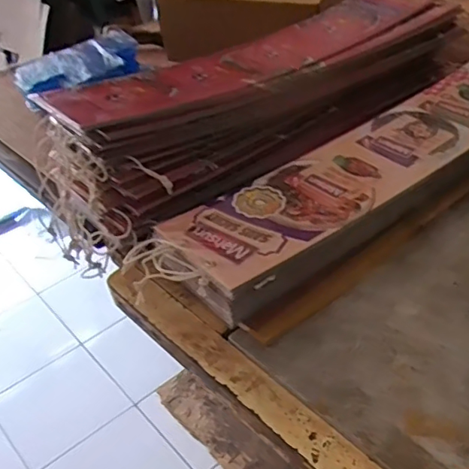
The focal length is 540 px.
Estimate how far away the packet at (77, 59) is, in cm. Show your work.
Opposite edges: (15, 78), (137, 48)
True size ≈ 18.6 cm
Apparent size = √((137 − 15)² + (78 − 48)²) = 126 px
Depth = focal length × true size ÷ apparent size = 540 × 18.6 ÷ 126 = 79.7 cm
